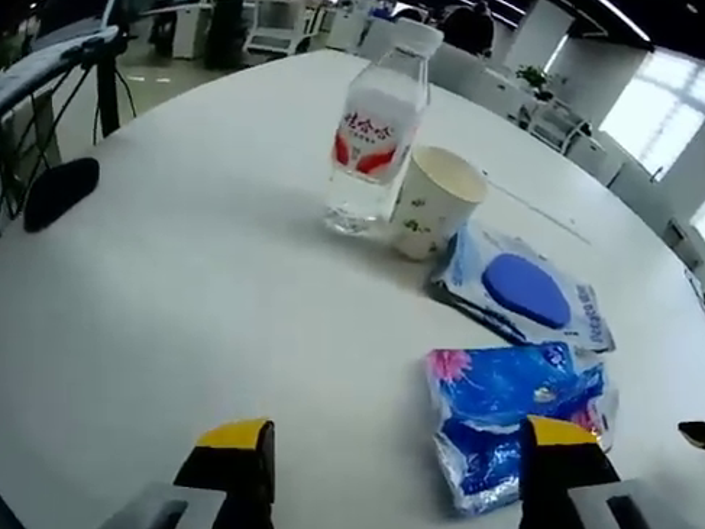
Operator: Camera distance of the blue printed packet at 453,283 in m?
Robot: 0.246 metres
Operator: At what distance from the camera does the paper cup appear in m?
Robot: 0.200 metres
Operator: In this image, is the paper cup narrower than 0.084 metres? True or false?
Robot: true
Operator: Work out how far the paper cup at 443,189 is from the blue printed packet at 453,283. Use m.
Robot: 0.079 metres
